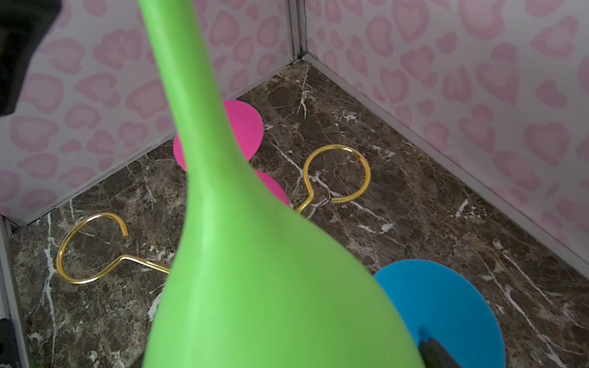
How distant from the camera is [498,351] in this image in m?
0.17

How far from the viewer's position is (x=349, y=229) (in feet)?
1.80

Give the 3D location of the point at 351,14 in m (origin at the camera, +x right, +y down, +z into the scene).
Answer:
(0.111, -0.311, 0.632)

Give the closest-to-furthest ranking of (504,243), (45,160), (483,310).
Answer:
(483,310) < (504,243) < (45,160)

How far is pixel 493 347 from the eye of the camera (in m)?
0.17

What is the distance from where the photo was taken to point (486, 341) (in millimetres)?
174

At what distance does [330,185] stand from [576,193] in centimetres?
35.4

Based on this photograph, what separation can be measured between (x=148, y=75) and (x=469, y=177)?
64.2 cm

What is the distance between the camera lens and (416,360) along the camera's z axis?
0.07 metres

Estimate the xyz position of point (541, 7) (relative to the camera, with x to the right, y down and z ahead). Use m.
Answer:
(0.287, -0.194, 0.379)

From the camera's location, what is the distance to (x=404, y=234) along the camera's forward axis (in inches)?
21.02

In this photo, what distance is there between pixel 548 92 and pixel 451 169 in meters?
0.19

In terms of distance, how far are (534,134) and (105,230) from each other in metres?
0.71

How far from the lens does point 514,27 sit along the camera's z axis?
413 millimetres

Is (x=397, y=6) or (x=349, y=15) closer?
(x=397, y=6)

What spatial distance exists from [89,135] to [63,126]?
5.0cm

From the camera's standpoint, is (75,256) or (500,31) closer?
(500,31)

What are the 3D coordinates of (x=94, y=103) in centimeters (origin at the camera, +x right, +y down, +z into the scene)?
(-38.7, -14.7, 62.2)

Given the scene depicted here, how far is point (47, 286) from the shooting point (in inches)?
21.44

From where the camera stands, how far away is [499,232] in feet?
1.71

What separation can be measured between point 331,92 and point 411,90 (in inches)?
6.98

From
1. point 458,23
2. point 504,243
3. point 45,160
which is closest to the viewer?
point 458,23

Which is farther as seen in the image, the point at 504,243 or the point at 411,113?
the point at 411,113
